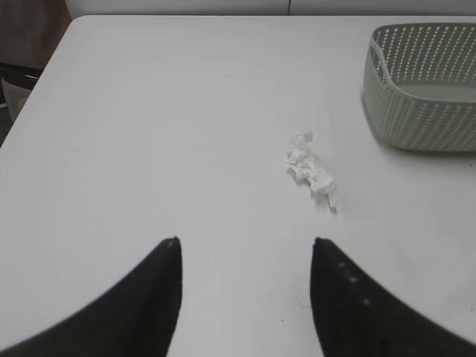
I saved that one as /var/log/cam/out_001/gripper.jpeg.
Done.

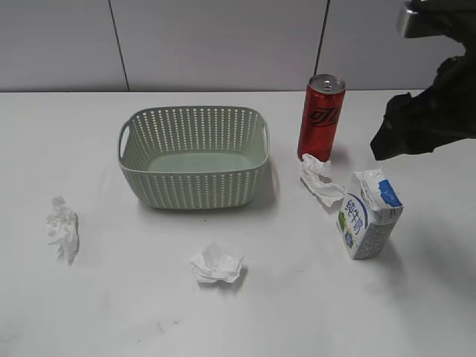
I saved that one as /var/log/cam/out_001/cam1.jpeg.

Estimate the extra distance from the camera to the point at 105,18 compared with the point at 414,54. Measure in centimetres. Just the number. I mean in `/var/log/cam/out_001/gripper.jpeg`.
17.6

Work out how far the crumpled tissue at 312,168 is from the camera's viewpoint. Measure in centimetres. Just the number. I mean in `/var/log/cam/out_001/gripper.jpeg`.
38.8

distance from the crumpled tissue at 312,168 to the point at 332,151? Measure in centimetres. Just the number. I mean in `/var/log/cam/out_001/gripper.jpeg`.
5.2

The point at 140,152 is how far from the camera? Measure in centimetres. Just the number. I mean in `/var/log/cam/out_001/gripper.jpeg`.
43.4

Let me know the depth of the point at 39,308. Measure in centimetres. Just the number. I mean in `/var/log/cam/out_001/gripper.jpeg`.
32.4

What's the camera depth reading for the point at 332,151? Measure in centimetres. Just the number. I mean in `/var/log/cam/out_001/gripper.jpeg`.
42.6

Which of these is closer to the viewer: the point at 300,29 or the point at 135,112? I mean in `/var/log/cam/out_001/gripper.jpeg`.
point at 135,112

